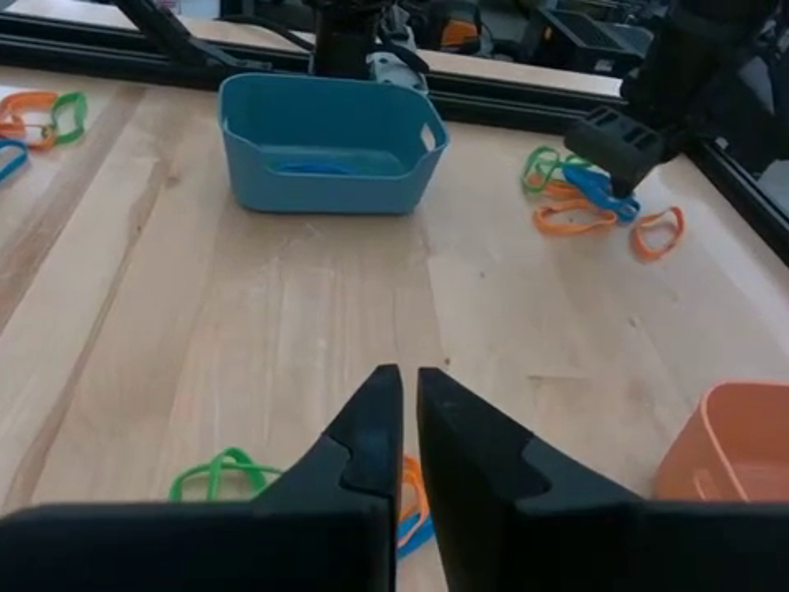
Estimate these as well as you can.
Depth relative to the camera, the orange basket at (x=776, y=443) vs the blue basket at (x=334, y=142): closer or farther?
Closer.

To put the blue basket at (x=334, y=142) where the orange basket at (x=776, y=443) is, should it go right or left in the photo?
Right.

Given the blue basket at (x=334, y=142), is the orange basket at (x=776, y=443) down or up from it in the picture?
Down.

